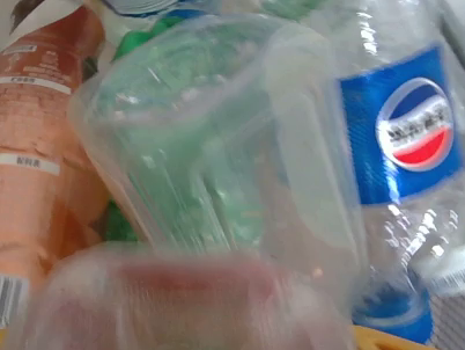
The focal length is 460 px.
Q1. With x increasing toward the image's left edge, which of the blue label at pixel (x=393, y=129) or the red label at pixel (x=194, y=275) has the smaller x?
A1. the blue label

Q2. In the camera view, does sliding the red label at pixel (x=194, y=275) toward the blue label at pixel (x=393, y=129) mean moving it left or right?
A2. right

